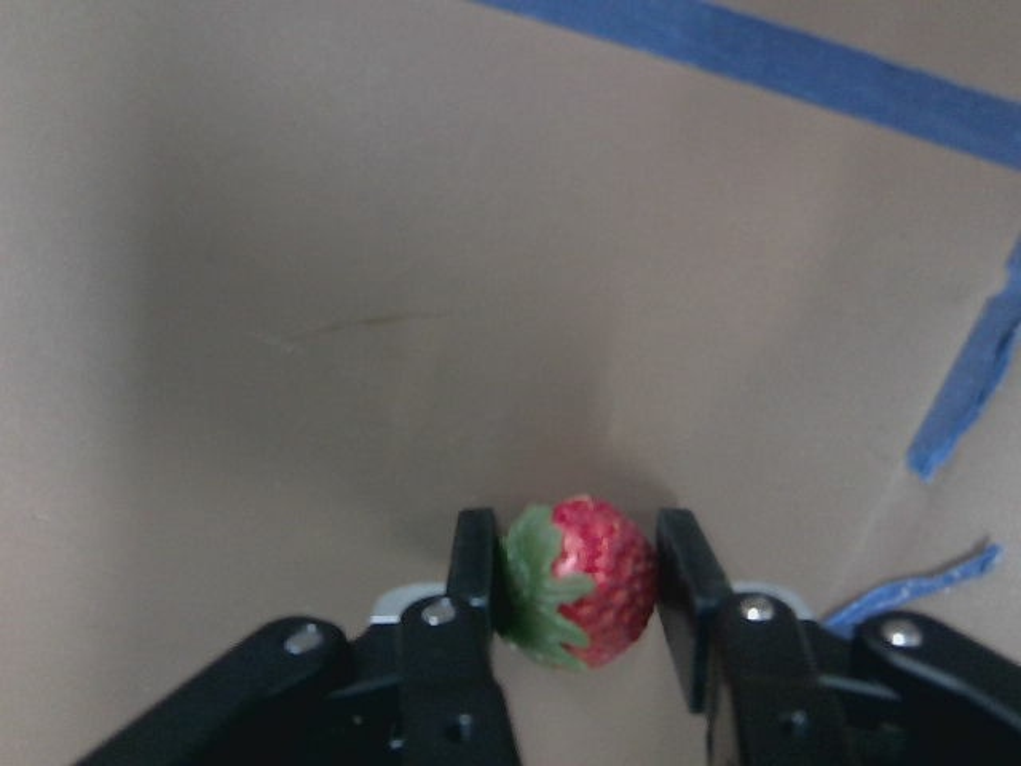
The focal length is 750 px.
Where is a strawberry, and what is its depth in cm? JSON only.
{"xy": [579, 562], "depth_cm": 13.6}
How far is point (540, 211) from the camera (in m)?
0.135
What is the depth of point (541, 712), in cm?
17.5
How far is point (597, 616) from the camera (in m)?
0.135
